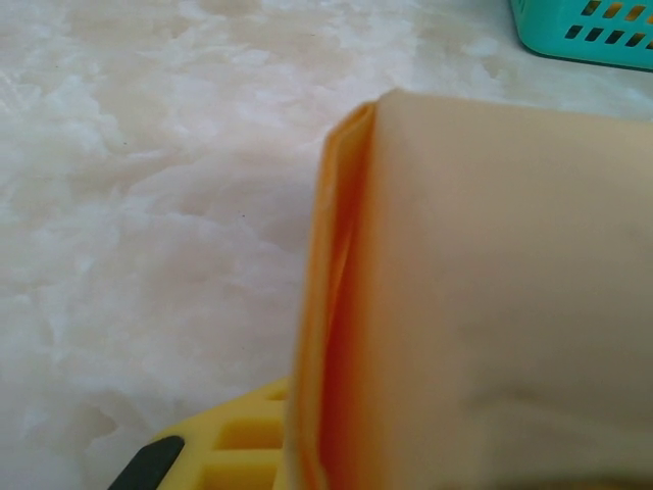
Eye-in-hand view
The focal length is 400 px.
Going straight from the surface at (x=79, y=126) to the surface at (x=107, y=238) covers 6.7 cm.
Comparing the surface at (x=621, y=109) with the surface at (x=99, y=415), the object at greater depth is the surface at (x=621, y=109).
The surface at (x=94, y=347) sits 12.6 cm from the camera.
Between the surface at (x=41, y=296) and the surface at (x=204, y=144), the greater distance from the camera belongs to the surface at (x=204, y=144).
